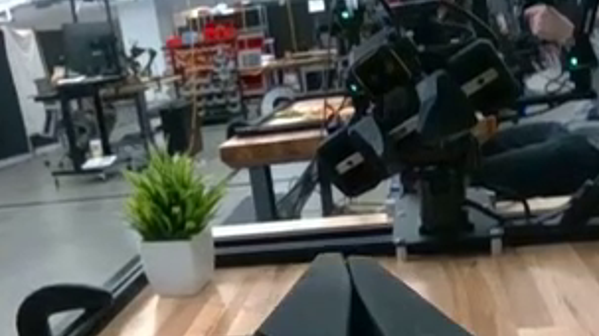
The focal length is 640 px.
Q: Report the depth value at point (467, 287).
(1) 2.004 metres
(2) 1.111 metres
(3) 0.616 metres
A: 3
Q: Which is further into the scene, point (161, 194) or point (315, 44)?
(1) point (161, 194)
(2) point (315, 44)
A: 2
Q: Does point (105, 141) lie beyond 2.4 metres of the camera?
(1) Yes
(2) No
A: 1
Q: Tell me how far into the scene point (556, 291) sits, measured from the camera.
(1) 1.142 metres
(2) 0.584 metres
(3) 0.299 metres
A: 2
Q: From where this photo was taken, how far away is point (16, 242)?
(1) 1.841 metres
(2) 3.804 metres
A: 2
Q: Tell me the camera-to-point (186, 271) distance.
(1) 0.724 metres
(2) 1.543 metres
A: 1
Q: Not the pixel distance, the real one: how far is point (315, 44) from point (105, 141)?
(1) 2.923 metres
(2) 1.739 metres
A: 2
